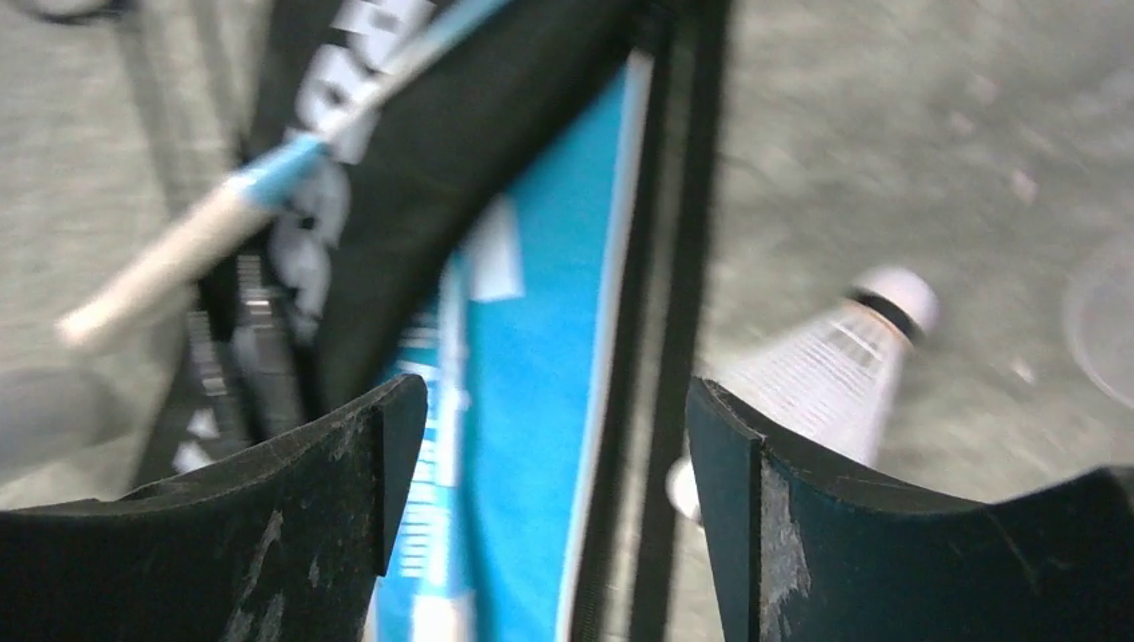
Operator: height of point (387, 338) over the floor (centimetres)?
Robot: about 2.3 centimeters
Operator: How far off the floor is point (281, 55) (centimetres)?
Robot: about 1.9 centimeters
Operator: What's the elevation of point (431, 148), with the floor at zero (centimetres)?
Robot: about 2.9 centimeters
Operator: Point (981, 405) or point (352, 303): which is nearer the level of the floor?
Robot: point (981, 405)
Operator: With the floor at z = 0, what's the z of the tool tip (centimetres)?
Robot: about 11.3 centimeters
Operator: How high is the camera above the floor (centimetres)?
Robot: about 25.1 centimeters
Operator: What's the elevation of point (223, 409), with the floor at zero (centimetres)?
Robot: about 2.2 centimeters
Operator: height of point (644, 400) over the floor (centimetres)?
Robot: about 0.0 centimeters
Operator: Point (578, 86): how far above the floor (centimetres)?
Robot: about 2.1 centimeters
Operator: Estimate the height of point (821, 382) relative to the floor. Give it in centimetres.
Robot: about 4.1 centimeters
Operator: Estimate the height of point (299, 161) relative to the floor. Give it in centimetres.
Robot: about 3.3 centimeters
